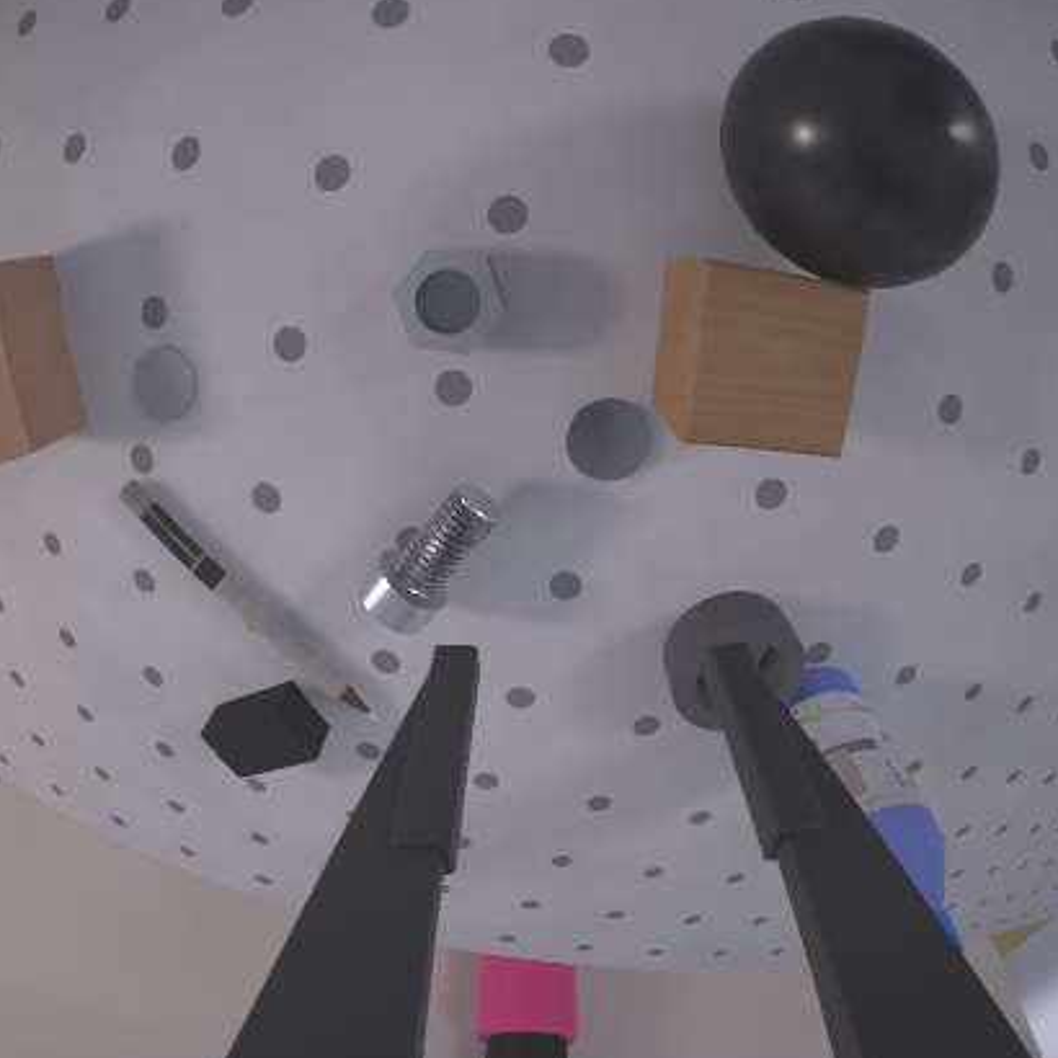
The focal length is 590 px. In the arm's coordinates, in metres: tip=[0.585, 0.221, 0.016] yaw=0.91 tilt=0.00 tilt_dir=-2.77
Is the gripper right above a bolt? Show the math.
Bolt: at (427, 561)
Going straight down, the gripper lands at: (574, 499)
Offset right in the image ≈ -0.042 m
Offset up in the image ≈ -0.011 m
Image right, in the arm's axes = (cos(yaw), sin(yaw)) = (cos(0.91), sin(0.91)) = (0.614, 0.790)
Image up, in the arm's axes = (-sin(yaw), cos(yaw)) = (-0.790, 0.614)
Move = offset right * image right + offset up * image up = -0.042 * (0.614, 0.790) + (-0.011) * (-0.790, 0.614) = (-0.017, -0.040) m
Goal = tip + move = (0.585, 0.221) + (-0.017, -0.040) = (0.568, 0.181) m
Distance to move = sqrt((-0.017)^2 + (-0.040)^2) = 0.043 m
Lined up (within 0.02 m)? 0.043 >= 0.02, so no
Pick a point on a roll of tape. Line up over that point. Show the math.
Roll of tape: at (728, 623)
Going straight down, the gripper lands at: (574, 499)
Offset right in the image ≈ 0.048 m
Offset up in the image ≈ -0.035 m
Image right, in the arm's axes = (cos(yaw), sin(yaw)) = (cos(0.91), sin(0.91)) = (0.614, 0.790)
Image up, in the arm's axes = (-sin(yaw), cos(yaw)) = (-0.790, 0.614)
Move = offset right * image right + offset up * image up = 0.048 * (0.614, 0.790) + (-0.035) * (-0.790, 0.614) = (0.057, 0.016) m
Goal = tip + move = (0.585, 0.221) + (0.057, 0.016) = (0.642, 0.237) m
Distance to move = sqrt(0.057^2 + 0.016^2) = 0.059 m
Lined up before the move (within 0.02 m)? 0.059 >= 0.02, so no
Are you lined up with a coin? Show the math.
Coin: at (607, 439)
Going straight down, the gripper lands at: (574, 499)
Offset right in the image ≈ 0.008 m
Offset up in the image ≈ 0.019 m
Image right, in the arm's axes = (cos(yaw), sin(yaw)) = (cos(0.91), sin(0.91)) = (0.614, 0.790)
Image up, in the arm's axes = (-sin(yaw), cos(yaw)) = (-0.790, 0.614)
Move = offset right * image right + offset up * image up = 0.008 * (0.614, 0.790) + 0.019 * (-0.790, 0.614) = (-0.010, 0.018) m
Goal = tip + move = (0.585, 0.221) + (-0.010, 0.018) = (0.575, 0.239) m
Distance to move = sqrt((-0.010)^2 + 0.018^2) = 0.021 m
Lined up (within 0.02 m)? 0.021 >= 0.02, so no
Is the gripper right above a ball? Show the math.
Ball: at (860, 153)
Going straight down, the gripper lands at: (574, 499)
Offset right in the image ≈ 0.046 m
Offset up in the image ≈ 0.094 m
Image right, in the arm's axes = (cos(yaw), sin(yaw)) = (cos(0.91), sin(0.91)) = (0.614, 0.790)
Image up, in the arm's axes = (-sin(yaw), cos(yaw)) = (-0.790, 0.614)
Move = offset right * image right + offset up * image up = 0.046 * (0.614, 0.790) + 0.094 * (-0.790, 0.614) = (-0.046, 0.094) m
Goal = tip + move = (0.585, 0.221) + (-0.046, 0.094) = (0.539, 0.315) m
Distance to move = sqrt((-0.046)^2 + 0.094^2) = 0.105 m
Lined up (within 0.02 m)? 0.105 >= 0.02, so no
